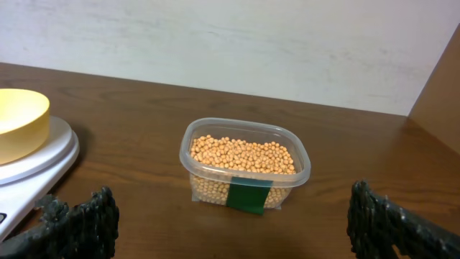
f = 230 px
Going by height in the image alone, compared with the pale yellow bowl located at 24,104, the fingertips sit lower.
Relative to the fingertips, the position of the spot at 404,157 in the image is higher.
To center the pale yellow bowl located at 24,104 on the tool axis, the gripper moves 26.9 cm left and 2.7 cm down.
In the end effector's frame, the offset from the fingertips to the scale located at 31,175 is 22.5 cm left, 8.7 cm down and 14.5 cm forward.
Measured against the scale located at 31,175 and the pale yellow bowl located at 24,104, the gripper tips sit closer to the scale.
